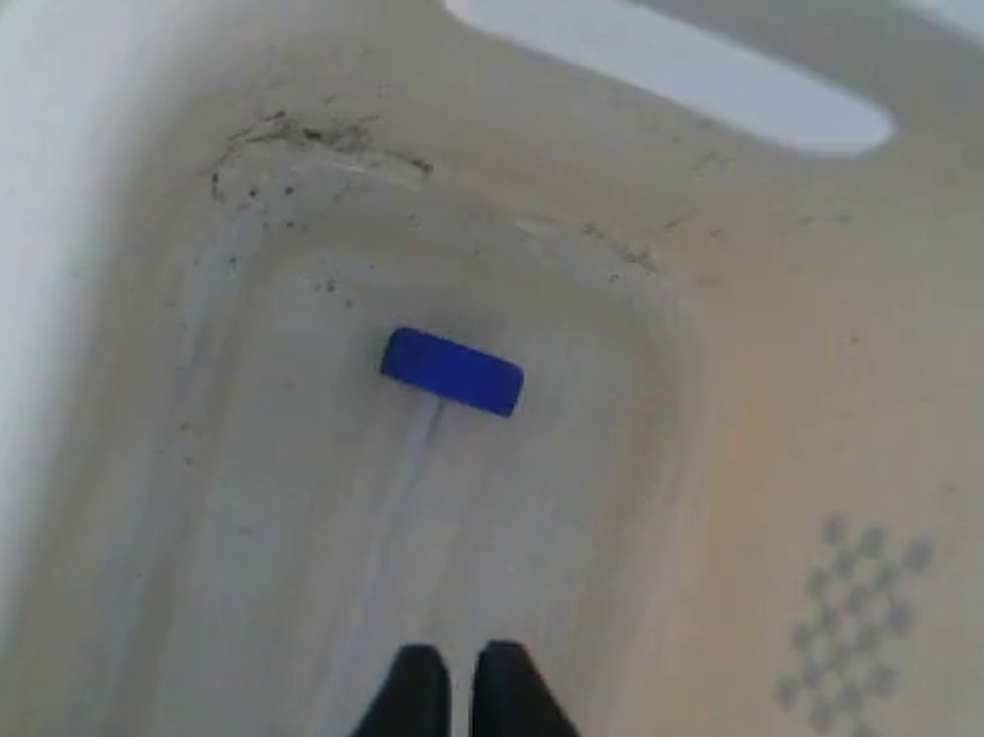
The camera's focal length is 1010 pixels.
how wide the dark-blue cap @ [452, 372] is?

Around 13 mm across.

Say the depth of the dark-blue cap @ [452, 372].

It's about 251 mm away.

